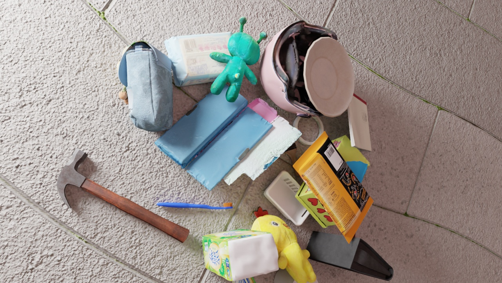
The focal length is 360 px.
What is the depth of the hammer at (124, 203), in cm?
77.9
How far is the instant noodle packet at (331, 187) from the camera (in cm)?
85.0
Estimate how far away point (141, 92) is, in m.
0.732
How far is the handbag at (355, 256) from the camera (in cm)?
90.6
